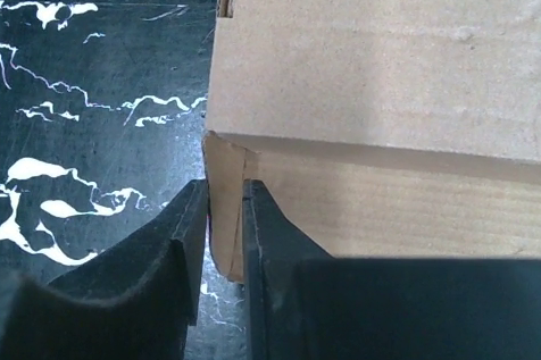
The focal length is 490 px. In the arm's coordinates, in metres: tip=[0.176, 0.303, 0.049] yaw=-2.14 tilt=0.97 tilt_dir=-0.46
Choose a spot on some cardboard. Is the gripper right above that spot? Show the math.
Cardboard: pixel (468, 76)
Going straight down, the gripper lands at: (224, 190)
Gap right in the image ≈ 0.066 m
Gap up in the image ≈ 0.028 m
Image right, in the arm's axes = (cos(yaw), sin(yaw)) = (cos(-2.14), sin(-2.14)) = (-0.539, -0.842)
Image up, in the arm's axes = (-sin(yaw), cos(yaw)) = (0.842, -0.539)
Move = gap right × image right + gap up × image up = 0.066 × (-0.539, -0.842) + 0.028 × (0.842, -0.539) = (-0.012, -0.071) m
New position = tip + move = (0.176, 0.303) + (-0.012, -0.071) = (0.164, 0.232) m
Distance to move = √((-0.012)² + (-0.071)²) = 0.072 m
Lined up (within 0.02 m)? 0.072 ≥ 0.02, so no
